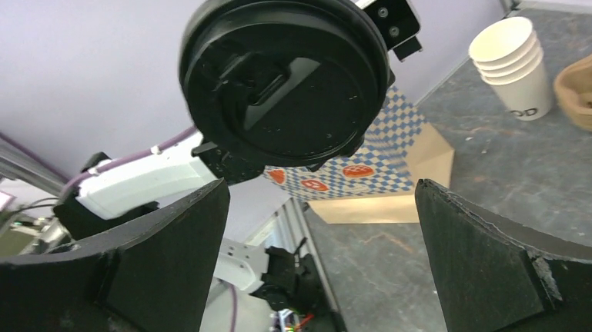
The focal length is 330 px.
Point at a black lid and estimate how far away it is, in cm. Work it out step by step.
Position in the image: (284, 70)
Edge pixels: (180, 71), (389, 71)
Apparent size = 389 − 180 = 209 px
Real size ≈ 8.5 cm
Depth = focal length × real size ÷ apparent size = 330 × 8.5 ÷ 209 = 13.4 cm
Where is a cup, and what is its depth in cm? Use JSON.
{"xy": [522, 87], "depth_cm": 50.8}
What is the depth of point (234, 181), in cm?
36.8
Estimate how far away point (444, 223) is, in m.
0.114
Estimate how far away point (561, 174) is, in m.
0.478
